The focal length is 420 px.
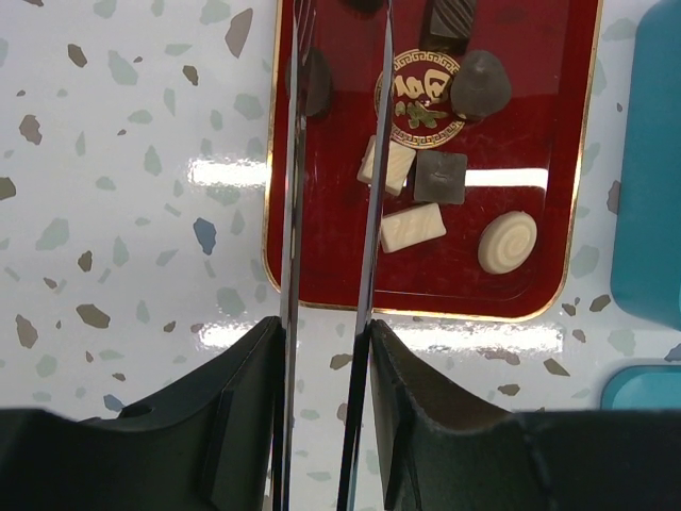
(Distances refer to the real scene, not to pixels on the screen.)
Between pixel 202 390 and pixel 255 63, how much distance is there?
206 mm

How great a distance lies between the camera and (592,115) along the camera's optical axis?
238mm

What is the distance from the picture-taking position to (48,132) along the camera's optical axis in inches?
9.32

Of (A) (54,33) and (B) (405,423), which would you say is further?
(A) (54,33)

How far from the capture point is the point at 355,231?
24.2 centimetres

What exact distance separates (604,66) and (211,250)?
25.1 cm

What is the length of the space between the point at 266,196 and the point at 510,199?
13.9 cm

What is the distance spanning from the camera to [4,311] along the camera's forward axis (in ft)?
0.809

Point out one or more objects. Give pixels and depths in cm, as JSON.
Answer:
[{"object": "dark square", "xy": [439, 177], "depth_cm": 22.0}, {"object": "cream round", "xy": [508, 242], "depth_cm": 22.8}, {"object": "cream bar", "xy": [412, 227], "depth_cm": 22.5}, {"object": "dark dome", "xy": [481, 85], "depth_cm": 21.5}, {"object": "red tray", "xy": [532, 138], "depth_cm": 23.7}]

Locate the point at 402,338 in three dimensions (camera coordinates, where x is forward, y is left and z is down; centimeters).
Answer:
(25.0, -3.3, 4.8)

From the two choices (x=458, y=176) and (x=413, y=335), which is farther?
(x=413, y=335)

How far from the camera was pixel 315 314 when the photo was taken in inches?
9.77

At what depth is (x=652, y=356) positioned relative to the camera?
0.252 meters

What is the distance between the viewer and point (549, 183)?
0.238 meters

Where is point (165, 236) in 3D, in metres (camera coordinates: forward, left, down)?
(0.243, 0.107, -0.013)

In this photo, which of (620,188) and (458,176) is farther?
(620,188)

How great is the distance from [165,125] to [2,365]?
0.177 meters

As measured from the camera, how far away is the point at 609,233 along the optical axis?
24.4cm
